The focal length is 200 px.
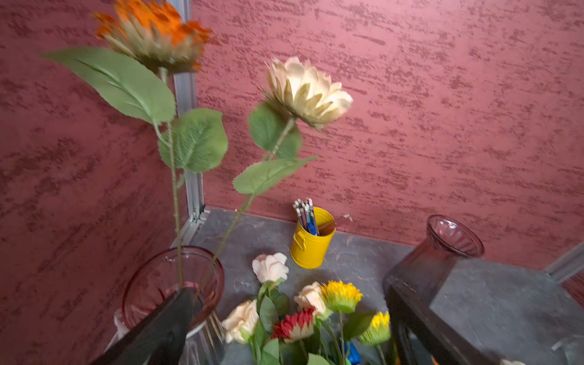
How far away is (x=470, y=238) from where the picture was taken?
1.297 ft

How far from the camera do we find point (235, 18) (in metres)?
0.391

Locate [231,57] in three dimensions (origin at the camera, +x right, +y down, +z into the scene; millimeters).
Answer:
(-121, -240, 427)

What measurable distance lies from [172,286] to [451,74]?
1.955 ft

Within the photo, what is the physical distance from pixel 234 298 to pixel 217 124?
347mm

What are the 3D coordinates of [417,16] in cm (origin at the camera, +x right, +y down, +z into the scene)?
(22.9, -27.6, 36.6)

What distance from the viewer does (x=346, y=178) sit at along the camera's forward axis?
1.847 ft

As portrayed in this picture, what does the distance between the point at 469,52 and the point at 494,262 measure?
64.0cm

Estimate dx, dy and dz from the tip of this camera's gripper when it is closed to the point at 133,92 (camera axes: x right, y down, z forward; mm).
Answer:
(-140, -125, 89)

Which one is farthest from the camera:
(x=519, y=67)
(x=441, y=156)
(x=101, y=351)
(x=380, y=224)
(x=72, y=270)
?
(x=380, y=224)

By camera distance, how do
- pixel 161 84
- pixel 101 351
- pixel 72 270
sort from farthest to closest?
pixel 101 351 > pixel 72 270 > pixel 161 84

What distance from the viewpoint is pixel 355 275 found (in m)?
0.530

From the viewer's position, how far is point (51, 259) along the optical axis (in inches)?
9.62

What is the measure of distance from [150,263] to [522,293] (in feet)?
3.038

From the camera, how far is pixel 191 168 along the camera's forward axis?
0.233 meters

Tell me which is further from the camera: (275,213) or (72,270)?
(275,213)

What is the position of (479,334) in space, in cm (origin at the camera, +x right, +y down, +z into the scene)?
(43.6, 33.1, 47.0)

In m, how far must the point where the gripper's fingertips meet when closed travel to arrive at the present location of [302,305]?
0.383

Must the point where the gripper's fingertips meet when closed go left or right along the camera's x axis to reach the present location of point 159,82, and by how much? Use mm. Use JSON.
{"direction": "left", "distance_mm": 119}

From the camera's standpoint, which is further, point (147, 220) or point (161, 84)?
point (147, 220)

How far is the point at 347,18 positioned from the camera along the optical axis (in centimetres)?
37.7

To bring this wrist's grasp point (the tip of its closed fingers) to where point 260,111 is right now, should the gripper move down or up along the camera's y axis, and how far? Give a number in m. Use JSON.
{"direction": "up", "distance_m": 0.121}

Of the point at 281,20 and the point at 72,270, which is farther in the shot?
the point at 281,20

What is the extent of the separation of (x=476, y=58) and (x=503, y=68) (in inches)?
2.40

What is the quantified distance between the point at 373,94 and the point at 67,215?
0.539 meters

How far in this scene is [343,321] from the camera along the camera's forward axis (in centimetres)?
43.8

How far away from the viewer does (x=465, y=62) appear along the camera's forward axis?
0.399 metres
